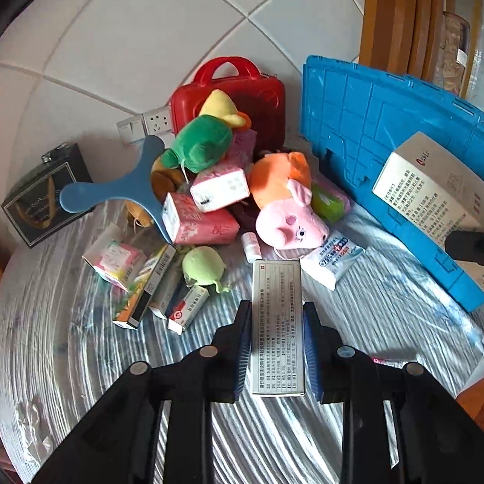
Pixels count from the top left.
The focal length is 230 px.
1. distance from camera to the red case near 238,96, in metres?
Close to 0.476 m.
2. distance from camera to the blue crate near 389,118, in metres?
Close to 0.281 m.
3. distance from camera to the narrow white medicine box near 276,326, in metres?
Close to 0.114 m.
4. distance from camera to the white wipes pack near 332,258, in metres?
Close to 0.395 m.
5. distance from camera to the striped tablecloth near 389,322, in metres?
Close to 0.339 m.
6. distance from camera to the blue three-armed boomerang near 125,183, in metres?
Close to 0.338 m.
